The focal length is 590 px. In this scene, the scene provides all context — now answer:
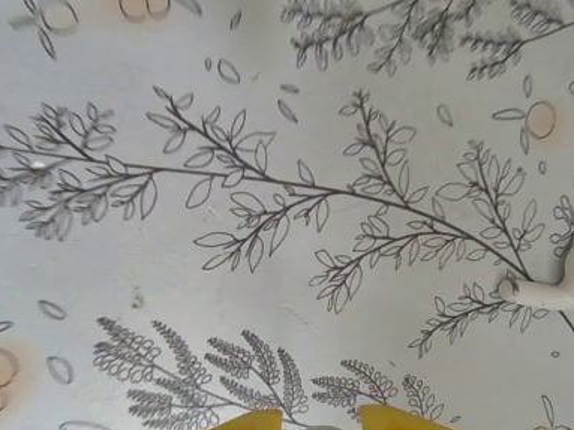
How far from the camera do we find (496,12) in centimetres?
13.0

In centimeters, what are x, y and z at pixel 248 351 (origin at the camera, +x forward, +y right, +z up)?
(12.6, -0.8, -2.9)

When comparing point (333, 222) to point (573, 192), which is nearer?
point (333, 222)

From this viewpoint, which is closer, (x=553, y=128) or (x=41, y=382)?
(x=41, y=382)

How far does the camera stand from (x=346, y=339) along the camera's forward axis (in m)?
0.133

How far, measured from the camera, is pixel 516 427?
0.517ft

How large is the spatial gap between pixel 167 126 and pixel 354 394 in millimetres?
75

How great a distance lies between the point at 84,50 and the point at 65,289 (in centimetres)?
4.4

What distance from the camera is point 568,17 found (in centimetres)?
13.7

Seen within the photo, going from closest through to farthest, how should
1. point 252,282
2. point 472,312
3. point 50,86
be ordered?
point 50,86, point 252,282, point 472,312

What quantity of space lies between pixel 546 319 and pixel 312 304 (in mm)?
69

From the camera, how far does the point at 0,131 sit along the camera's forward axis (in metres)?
0.102

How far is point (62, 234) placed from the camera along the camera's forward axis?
0.108 m

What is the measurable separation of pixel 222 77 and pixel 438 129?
0.050 m

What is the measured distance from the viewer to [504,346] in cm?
15.0

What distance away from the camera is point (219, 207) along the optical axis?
0.117 meters

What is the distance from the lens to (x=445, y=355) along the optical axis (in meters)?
0.144

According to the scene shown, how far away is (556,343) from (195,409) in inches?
3.89

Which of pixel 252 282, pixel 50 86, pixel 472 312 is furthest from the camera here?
pixel 472 312

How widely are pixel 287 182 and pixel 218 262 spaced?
22 millimetres

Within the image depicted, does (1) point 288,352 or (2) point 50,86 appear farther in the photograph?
(1) point 288,352

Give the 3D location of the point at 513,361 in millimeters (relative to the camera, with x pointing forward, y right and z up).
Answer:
(152, 60, -39)

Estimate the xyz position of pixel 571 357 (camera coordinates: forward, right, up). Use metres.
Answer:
(0.159, 0.080, -0.040)
